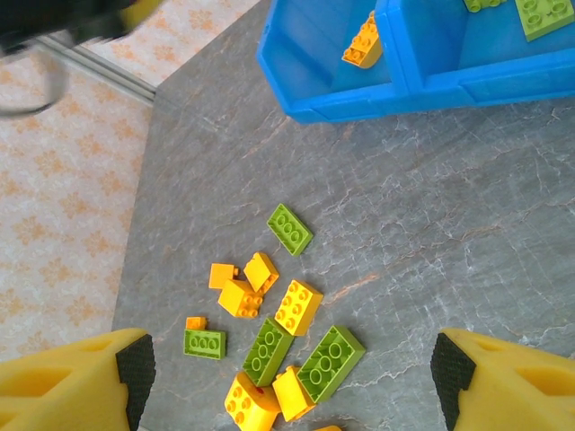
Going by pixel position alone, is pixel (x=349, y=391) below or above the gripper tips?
below
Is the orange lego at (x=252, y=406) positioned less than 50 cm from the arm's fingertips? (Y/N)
Y
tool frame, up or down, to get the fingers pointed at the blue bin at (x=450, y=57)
up
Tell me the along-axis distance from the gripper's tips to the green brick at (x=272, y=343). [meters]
about 0.198 m
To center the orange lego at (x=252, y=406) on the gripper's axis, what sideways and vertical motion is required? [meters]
0.037 m to the left, then 0.244 m down
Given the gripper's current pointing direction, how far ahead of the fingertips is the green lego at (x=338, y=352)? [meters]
about 0.164 m
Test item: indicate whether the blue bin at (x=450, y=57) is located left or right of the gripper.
right
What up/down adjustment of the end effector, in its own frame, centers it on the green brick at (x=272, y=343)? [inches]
8.2 in down
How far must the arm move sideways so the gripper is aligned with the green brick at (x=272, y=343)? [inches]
0.8 in to the left
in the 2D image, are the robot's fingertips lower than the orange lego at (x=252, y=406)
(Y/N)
N
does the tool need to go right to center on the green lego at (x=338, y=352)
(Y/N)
Y
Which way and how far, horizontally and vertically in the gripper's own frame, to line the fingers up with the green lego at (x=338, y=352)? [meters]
0.043 m to the right, then 0.183 m down
